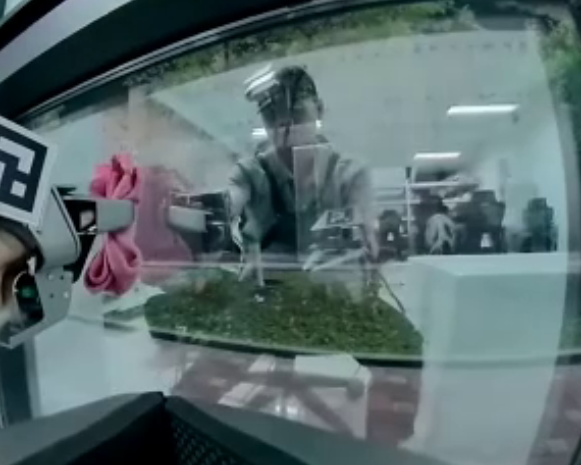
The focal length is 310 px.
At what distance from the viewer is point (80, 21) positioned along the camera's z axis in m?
0.235

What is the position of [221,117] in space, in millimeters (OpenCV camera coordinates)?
(-74, -136, 344)

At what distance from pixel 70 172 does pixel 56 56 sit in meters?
0.197

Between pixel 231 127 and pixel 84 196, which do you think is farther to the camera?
pixel 231 127

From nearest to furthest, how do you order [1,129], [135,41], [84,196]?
[1,129]
[84,196]
[135,41]

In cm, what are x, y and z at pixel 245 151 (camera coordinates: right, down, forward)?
(-4.7, -9.1, 34.3)

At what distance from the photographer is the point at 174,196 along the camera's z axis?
36.3cm

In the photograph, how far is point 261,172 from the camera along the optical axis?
342 millimetres

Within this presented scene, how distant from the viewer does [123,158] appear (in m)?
0.261

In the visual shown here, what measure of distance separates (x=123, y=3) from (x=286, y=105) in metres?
0.196

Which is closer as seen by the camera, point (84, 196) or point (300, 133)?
point (84, 196)

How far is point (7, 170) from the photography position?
4.74 inches

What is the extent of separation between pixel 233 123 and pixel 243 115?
0.049 feet

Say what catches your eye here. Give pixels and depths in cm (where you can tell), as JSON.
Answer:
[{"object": "cloth", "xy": [113, 247], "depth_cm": 23.7}, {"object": "glass", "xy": [439, 319]}]

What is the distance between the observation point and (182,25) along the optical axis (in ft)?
0.907

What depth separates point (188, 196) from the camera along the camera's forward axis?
36.0 centimetres

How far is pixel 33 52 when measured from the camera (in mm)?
250
